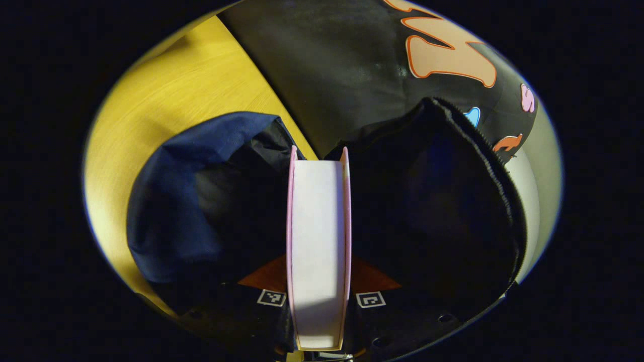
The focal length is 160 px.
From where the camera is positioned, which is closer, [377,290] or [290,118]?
[377,290]

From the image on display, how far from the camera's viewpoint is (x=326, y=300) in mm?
71

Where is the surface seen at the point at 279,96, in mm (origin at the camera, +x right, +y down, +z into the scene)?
(-111, -257, 352)

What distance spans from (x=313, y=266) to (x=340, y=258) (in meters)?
0.016

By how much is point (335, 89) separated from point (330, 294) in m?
0.405

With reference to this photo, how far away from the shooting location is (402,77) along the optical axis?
9.87 inches

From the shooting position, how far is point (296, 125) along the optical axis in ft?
1.473

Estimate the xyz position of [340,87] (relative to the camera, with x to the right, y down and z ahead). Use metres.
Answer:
(0.042, -0.251, 0.310)

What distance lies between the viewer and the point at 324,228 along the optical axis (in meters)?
0.085

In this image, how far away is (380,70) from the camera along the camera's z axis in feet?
0.808

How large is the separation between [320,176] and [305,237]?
0.131 ft

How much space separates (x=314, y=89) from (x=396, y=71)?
200 mm

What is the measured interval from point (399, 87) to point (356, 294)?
1.365 ft

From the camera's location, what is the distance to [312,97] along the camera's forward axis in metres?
0.347

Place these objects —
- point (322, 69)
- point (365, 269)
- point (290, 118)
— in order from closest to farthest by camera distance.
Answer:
point (365, 269) → point (322, 69) → point (290, 118)

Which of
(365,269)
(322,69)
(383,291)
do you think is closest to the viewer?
(383,291)

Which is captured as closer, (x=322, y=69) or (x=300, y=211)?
(x=300, y=211)

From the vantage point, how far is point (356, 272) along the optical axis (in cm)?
9.3

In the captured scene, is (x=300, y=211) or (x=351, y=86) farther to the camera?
(x=351, y=86)

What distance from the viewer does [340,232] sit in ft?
0.275

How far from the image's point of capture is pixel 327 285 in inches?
2.94

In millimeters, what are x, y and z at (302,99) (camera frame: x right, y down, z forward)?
(-52, -241, 358)
